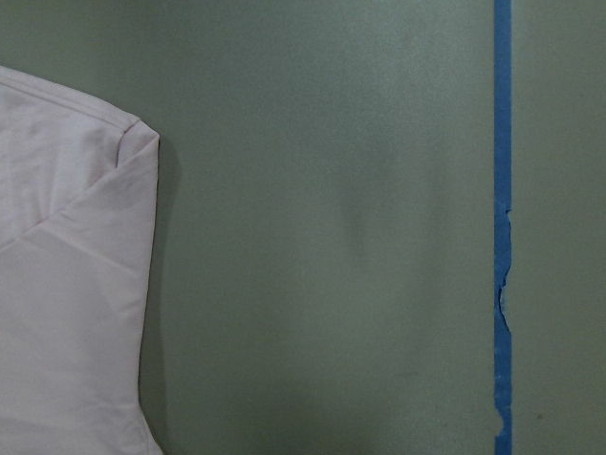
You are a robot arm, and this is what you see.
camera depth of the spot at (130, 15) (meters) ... 0.267
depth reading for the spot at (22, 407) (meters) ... 0.254
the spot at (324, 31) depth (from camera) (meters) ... 0.264
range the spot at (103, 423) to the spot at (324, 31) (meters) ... 0.262
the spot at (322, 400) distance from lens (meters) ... 0.260
